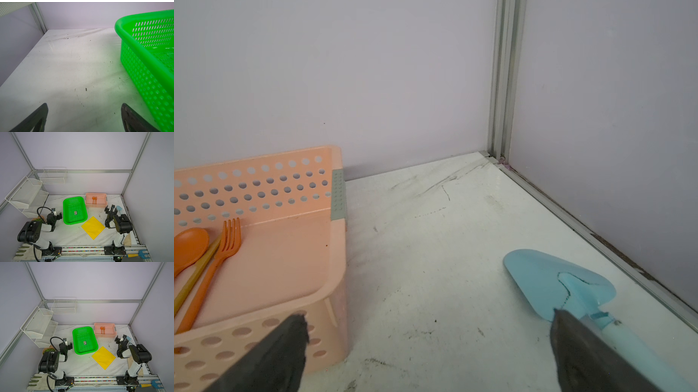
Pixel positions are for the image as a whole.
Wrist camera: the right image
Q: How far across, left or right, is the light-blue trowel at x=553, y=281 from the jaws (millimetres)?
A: 108 millimetres right
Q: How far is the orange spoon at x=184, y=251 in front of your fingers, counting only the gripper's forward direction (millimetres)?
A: about 150 millimetres
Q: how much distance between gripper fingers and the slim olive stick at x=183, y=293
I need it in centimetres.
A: about 26.8 centimetres
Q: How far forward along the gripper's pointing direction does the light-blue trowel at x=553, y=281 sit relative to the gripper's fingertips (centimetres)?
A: about 8.8 centimetres
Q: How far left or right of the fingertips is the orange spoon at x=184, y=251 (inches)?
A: 9.9 inches left
